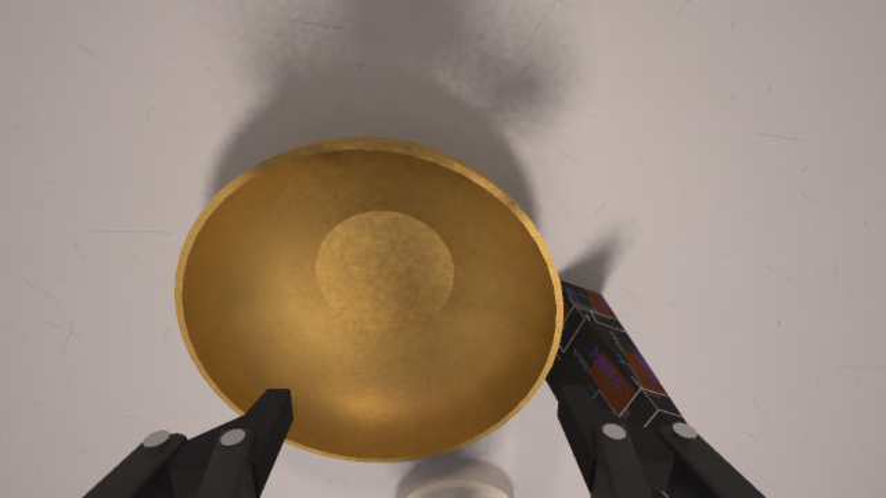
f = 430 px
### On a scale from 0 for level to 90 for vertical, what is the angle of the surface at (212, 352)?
84°

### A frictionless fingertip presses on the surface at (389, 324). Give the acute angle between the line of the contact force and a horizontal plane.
89°

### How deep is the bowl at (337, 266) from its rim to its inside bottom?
2.1 inches

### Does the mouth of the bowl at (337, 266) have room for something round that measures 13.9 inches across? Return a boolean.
false

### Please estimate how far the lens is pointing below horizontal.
64°

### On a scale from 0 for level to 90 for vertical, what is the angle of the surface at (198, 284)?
81°

